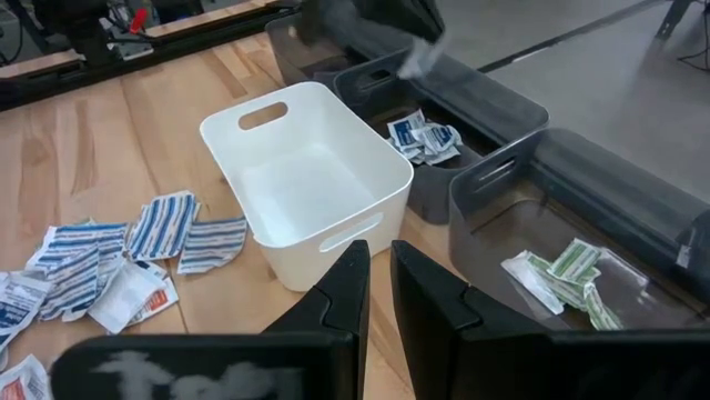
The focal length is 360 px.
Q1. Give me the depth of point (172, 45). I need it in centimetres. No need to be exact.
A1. 65 centimetres

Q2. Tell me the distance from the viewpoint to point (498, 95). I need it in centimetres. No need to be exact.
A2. 37 centimetres

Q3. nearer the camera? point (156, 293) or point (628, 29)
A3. Point (156, 293)

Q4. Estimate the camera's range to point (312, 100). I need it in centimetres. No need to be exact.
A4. 40 centimetres

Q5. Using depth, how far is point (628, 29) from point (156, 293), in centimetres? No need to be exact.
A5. 331 centimetres

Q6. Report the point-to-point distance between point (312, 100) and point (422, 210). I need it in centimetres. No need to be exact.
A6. 17 centimetres

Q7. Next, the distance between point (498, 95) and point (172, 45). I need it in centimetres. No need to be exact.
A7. 58 centimetres

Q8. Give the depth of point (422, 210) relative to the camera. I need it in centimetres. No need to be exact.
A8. 35 centimetres

